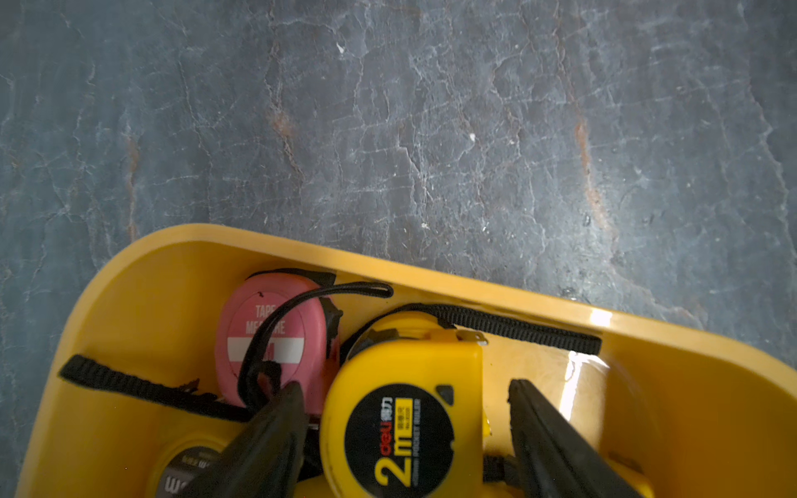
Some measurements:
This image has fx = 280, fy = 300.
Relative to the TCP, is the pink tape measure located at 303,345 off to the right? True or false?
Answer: False
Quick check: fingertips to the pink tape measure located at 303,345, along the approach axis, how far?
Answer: 2.6 cm
